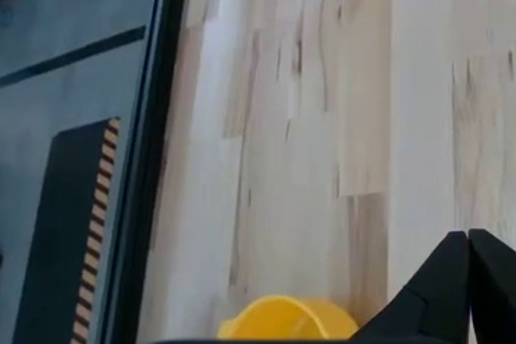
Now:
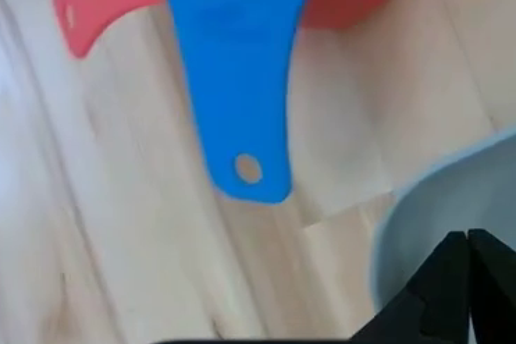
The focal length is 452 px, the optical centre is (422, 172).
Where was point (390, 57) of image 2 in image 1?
out of view
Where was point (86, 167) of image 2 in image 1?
out of view
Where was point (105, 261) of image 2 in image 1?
out of view
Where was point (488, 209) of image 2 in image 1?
out of view
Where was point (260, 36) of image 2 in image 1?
out of view
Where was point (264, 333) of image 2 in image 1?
out of view
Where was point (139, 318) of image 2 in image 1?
out of view
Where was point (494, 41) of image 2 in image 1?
out of view
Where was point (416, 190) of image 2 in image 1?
out of view
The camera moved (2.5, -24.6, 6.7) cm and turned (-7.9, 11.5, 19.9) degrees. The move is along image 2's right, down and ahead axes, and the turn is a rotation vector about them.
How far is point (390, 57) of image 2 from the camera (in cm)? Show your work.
Match in image 1: out of view, so can't triangulate
Depth ~ 17.3 cm
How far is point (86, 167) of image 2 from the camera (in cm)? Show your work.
Match in image 1: out of view, so can't triangulate
Depth ~ 21.5 cm
